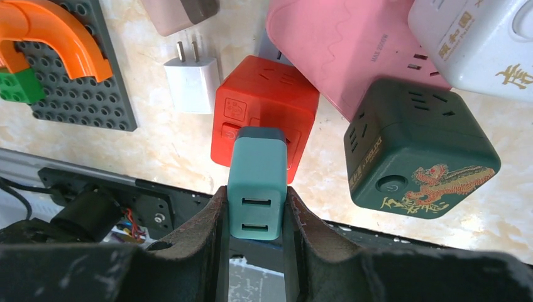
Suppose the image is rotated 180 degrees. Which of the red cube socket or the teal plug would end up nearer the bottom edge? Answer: the red cube socket
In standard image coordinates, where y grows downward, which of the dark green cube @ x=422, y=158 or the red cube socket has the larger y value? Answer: the dark green cube
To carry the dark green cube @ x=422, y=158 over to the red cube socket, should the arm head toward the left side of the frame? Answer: yes
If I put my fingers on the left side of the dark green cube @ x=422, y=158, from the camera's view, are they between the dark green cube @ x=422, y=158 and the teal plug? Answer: yes
